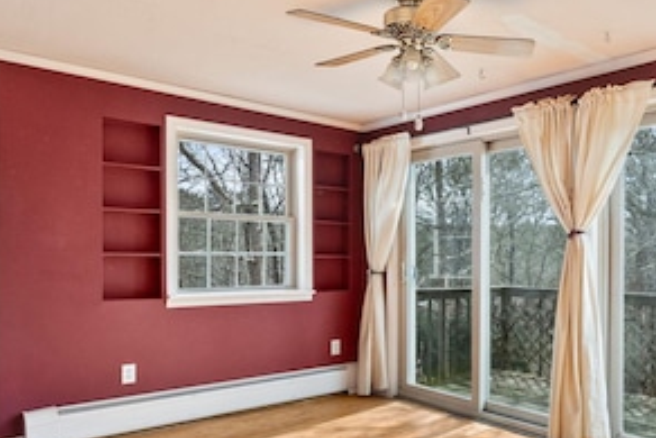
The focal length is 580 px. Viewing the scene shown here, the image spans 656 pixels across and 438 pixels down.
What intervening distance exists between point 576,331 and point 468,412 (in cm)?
133

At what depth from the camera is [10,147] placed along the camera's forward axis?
409 cm

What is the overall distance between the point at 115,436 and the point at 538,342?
2.93 metres

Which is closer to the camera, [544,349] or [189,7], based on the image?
[189,7]

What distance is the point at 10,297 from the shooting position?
159 inches

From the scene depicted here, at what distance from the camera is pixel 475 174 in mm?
4267

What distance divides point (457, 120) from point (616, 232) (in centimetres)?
162

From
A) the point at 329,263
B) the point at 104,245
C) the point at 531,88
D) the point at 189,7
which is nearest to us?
the point at 189,7

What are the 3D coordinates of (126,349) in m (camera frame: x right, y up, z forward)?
(-1.30, -0.92, 4.37)

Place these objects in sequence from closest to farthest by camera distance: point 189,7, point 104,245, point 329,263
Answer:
point 189,7 < point 104,245 < point 329,263

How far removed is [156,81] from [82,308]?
1610mm

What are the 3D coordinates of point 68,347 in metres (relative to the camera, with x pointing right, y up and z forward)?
(-1.59, -0.85, 4.19)

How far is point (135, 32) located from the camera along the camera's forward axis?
11.5ft

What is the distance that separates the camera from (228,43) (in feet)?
11.6

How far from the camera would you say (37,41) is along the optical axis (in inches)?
150

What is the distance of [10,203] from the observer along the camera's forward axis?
4067 millimetres

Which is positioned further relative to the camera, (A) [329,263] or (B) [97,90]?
(A) [329,263]

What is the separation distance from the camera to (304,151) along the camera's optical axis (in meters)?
5.16

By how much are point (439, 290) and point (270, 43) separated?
7.62 ft

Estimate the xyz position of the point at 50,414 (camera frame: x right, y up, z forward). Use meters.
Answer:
(-1.63, -1.23, 4.00)

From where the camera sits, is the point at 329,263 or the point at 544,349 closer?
the point at 544,349

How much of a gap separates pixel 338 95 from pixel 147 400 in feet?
8.34

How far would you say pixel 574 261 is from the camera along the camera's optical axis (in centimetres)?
325
